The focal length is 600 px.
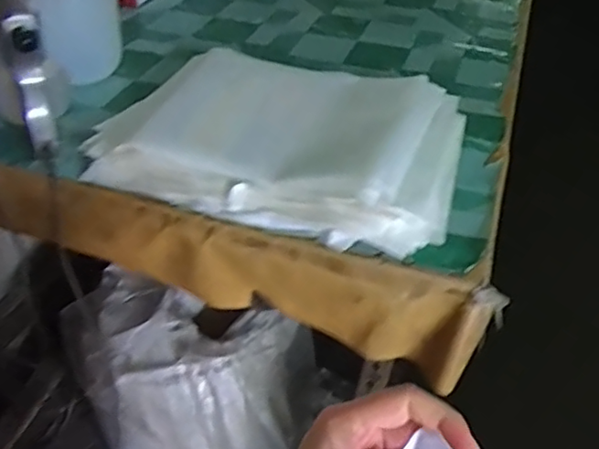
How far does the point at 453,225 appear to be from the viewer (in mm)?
723

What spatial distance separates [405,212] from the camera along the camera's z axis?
2.254 ft

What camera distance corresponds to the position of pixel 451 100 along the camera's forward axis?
2.938ft

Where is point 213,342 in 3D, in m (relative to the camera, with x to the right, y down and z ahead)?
(-0.153, 0.211, 1.051)

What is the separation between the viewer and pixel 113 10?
918 millimetres

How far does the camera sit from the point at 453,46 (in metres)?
1.11

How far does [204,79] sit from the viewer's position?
0.88 m

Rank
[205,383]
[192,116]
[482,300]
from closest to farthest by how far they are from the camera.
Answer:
[482,300] → [192,116] → [205,383]

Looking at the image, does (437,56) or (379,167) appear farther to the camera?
(437,56)

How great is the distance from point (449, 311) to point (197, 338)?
1.763ft

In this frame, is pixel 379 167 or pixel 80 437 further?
pixel 80 437

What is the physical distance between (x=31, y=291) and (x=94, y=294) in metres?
0.25

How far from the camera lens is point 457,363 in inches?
26.69

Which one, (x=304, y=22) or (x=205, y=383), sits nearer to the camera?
(x=205, y=383)

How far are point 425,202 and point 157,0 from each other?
82.1 centimetres

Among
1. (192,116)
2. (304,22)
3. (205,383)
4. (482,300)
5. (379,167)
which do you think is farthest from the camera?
(304,22)

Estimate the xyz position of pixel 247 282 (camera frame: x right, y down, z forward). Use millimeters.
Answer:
(-66, 73, 745)

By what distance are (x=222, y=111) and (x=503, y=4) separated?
73.1cm

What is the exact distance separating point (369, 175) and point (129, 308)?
1.843ft

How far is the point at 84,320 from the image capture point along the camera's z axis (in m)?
1.09

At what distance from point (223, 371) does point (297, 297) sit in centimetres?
37.0

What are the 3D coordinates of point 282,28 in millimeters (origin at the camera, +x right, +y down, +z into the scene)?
(-33, -363, 1133)

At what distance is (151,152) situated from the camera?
731 millimetres
